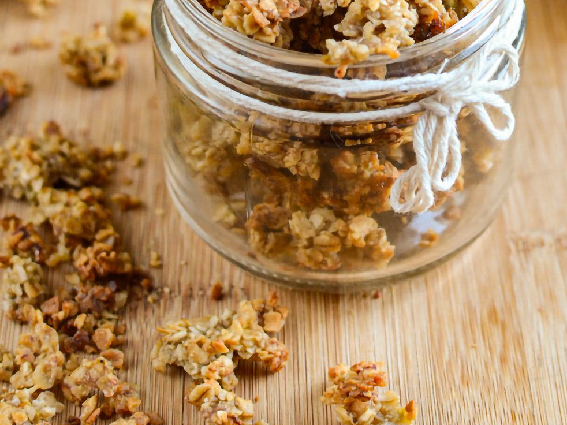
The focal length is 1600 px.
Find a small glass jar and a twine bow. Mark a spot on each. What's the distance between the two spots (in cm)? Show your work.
Small glass jar: at (337, 137), depth ≈ 35.0 cm
Twine bow: at (444, 127), depth ≈ 34.9 cm
Difference in the image plane ≈ 2.3 cm
Depth difference = 35.0 - 34.9 = 0.1 cm
Straight-line distance = √(difference in the image plane² + depth difference²) = √(2.3² + 0.1²) = 2.3 cm
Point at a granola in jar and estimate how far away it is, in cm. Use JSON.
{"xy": [344, 28], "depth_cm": 34.3}
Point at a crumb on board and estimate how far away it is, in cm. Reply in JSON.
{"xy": [370, 406], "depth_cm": 35.8}
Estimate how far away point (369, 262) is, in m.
0.373
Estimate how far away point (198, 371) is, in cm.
36.4
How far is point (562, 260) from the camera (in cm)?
39.6
